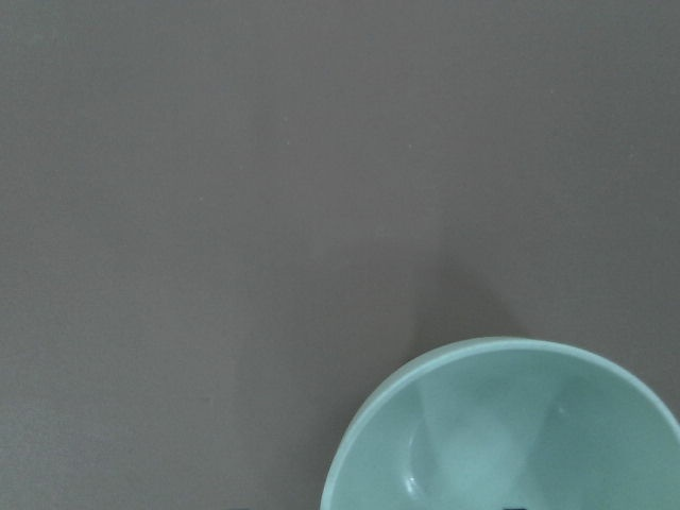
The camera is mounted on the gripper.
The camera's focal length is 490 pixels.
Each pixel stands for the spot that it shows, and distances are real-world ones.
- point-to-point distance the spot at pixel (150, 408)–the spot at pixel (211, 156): 11.7cm
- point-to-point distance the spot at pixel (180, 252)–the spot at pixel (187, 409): 7.2cm
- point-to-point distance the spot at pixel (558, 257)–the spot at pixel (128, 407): 20.5cm
